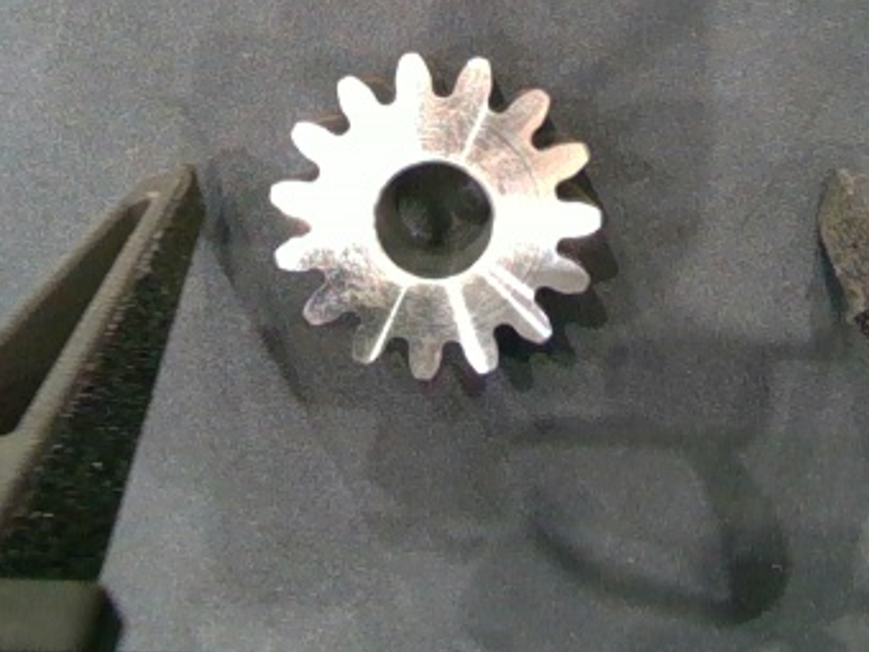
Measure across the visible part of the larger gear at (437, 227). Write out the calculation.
Actual size ≈ 3.7 cm
Edge pixels: (423, 61), (447, 341)
Size in pixels = √((447 - 423)² + (341 - 61)²) = 281 px
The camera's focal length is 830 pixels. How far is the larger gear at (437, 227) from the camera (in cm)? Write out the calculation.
Depth = focal length × actual size / size in pixels = 830 × 3.7 / 281 = 10.9 cm
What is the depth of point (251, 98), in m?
0.13
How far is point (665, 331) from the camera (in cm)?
13.3
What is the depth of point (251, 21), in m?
0.13
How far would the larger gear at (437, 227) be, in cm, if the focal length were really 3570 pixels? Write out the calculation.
Depth = focal length × actual size / size in pixels = 3570 × 3.7 / 281 = 47.0 cm
